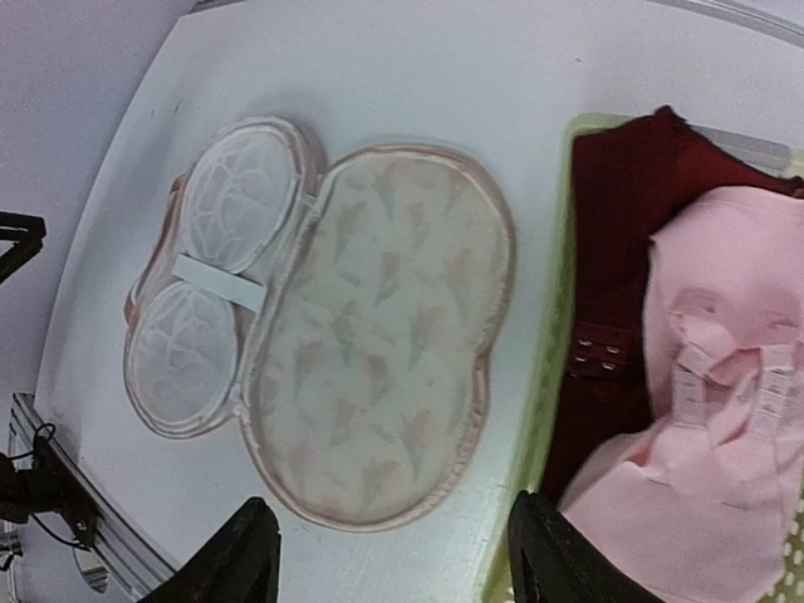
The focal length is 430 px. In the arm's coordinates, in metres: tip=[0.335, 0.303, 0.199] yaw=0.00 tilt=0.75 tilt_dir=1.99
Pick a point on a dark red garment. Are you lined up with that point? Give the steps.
Dark red garment: at (641, 170)
Where the gripper would land if lowered straight down: (502, 436)
Offset right in the image ~ 0.099 m
Offset up in the image ~ 0.142 m
Image right, in the arm's axes = (cos(yaw), sin(yaw)) = (cos(0.00), sin(0.00)) = (1.000, 0.000)
Image up, in the arm's axes = (-sin(yaw), cos(yaw)) = (0.000, 1.000)
Move = offset right * image right + offset up * image up = 0.099 * (1.000, 0.000) + 0.142 * (0.000, 1.000) = (0.099, 0.142) m
New position = tip + move = (0.335, 0.303) + (0.099, 0.142) = (0.434, 0.445) m
Distance to move = sqrt(0.099**2 + 0.142**2) = 0.173 m
Lined up (within 0.02 m)? 0.173 >= 0.02, so no
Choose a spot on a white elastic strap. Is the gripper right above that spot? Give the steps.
White elastic strap: at (235, 289)
Where the gripper would land if lowered straight down: (502, 436)
Offset right in the image ~ -0.219 m
Offset up in the image ~ 0.122 m
Image right, in the arm's axes = (cos(yaw), sin(yaw)) = (cos(0.00), sin(0.00)) = (1.000, 0.000)
Image up, in the arm's axes = (-sin(yaw), cos(yaw)) = (0.000, 1.000)
Move = offset right * image right + offset up * image up = -0.219 * (1.000, 0.000) + 0.122 * (0.000, 1.000) = (-0.219, 0.122) m
New position = tip + move = (0.335, 0.303) + (-0.219, 0.122) = (0.116, 0.425) m
Distance to move = sqrt((-0.219)**2 + 0.122**2) = 0.251 m
Lined up (within 0.02 m)? 0.251 >= 0.02, so no
